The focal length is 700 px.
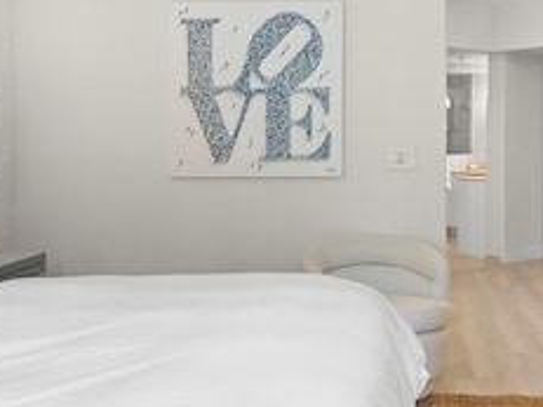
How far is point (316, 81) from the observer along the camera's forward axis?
3.99m

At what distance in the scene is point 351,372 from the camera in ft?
5.34

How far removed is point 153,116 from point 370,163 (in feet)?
4.29

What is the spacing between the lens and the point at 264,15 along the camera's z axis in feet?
13.2

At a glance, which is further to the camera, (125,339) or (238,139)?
(238,139)

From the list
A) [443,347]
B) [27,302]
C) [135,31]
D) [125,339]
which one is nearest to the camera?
[125,339]

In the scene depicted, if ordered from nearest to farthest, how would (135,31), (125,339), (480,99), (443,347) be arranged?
1. (125,339)
2. (443,347)
3. (135,31)
4. (480,99)

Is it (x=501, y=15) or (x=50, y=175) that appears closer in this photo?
(x=50, y=175)

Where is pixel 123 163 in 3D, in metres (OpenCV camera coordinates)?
(-0.84, -0.25, 4.31)

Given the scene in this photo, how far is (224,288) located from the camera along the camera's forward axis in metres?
2.46

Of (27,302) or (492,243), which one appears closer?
(27,302)

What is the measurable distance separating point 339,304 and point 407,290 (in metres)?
1.85

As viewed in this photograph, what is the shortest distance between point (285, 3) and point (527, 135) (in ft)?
13.5

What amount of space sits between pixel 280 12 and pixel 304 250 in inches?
54.2

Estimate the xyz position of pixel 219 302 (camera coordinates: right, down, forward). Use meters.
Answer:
(-0.15, 0.30, 2.25)

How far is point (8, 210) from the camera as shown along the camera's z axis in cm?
439

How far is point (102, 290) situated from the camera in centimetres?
252

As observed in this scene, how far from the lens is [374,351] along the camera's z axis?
1849 millimetres

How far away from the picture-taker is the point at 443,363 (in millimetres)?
3641

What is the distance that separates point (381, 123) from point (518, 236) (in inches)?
151

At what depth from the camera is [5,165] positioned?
14.4 feet

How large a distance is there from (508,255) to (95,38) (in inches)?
187

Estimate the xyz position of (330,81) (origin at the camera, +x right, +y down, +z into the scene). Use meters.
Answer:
(0.35, -0.71, 3.97)
